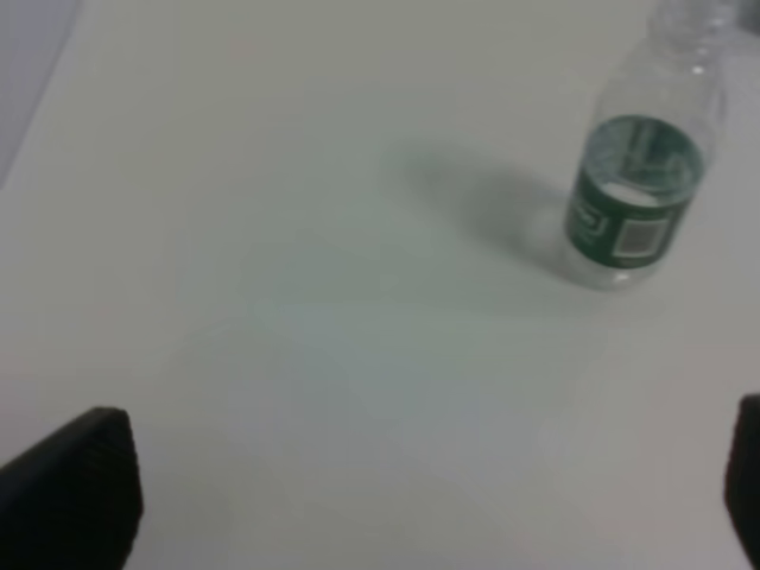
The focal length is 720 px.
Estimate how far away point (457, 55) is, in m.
0.58
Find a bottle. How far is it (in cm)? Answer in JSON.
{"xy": [660, 109], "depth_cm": 33.6}
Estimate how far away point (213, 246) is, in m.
0.47
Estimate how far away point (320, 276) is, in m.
0.46
